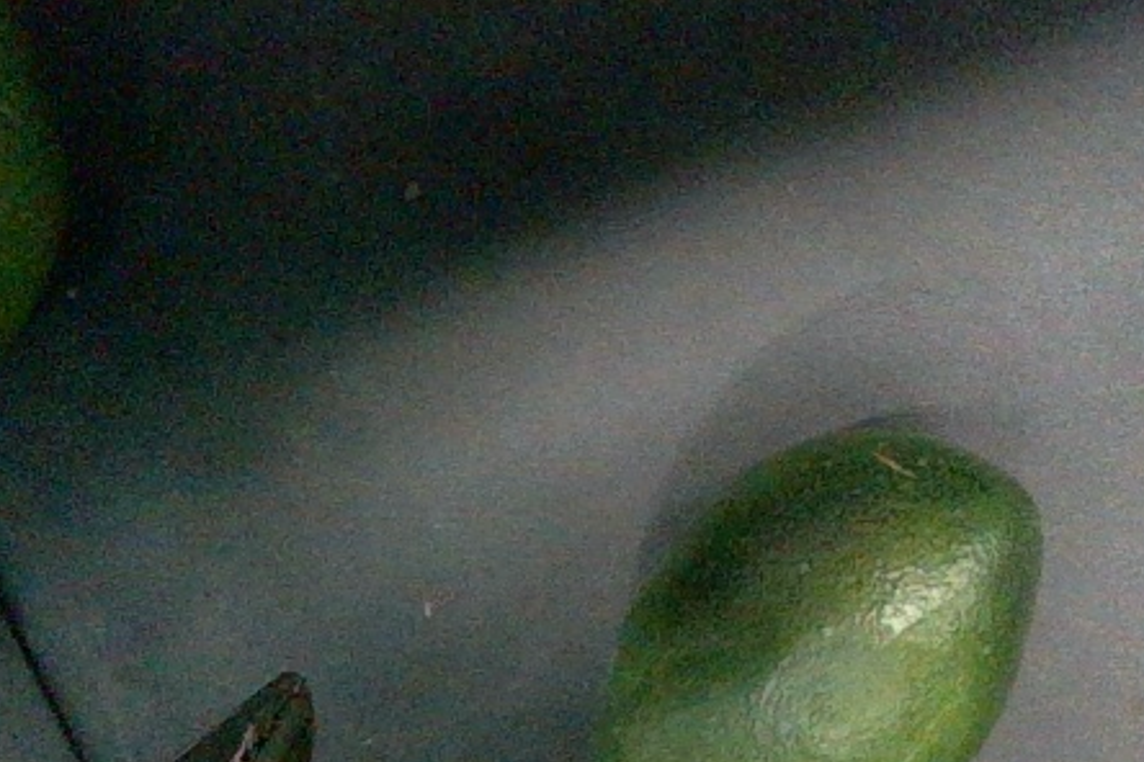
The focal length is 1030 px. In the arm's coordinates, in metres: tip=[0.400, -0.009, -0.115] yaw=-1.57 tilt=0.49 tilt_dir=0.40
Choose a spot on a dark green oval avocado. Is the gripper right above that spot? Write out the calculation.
Dark green oval avocado: pixel (818, 670)
Going straight down, the gripper lands at: (762, 640)
Gap right in the picture ≈ 0.008 m
Gap up in the picture ≈ -0.003 m
Picture right, in the arm's axes = (cos(yaw), sin(yaw)) = (cos(-1.57), sin(-1.57)) = (0.001, -1.000)
Picture up, in the arm's axes = (-sin(yaw), cos(yaw)) = (1.000, 0.001)
Move = gap right × picture right + gap up × picture up = 0.008 × (0.001, -1.000) + (-0.003) × (1.000, 0.001) = (-0.003, -0.008) m
Goal = tip + move = (0.400, -0.009) + (-0.003, -0.008) = (0.397, -0.017) m
Length of the move = √((-0.003)² + (-0.008)²) = 0.009 m
Lined up (within 0.02 m)? 0.009 < 0.02, so yes
